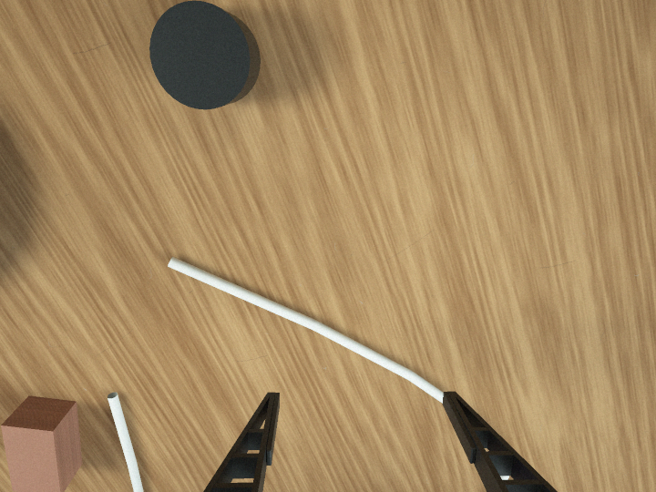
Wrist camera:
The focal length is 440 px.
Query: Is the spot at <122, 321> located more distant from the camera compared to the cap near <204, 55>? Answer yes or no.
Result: Yes
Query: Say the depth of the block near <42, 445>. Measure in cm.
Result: 22.5
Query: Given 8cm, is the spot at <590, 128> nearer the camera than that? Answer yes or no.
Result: No
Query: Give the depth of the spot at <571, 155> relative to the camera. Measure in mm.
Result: 188
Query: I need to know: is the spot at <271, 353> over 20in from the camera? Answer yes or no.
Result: No
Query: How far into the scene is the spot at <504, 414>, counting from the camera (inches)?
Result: 9.4
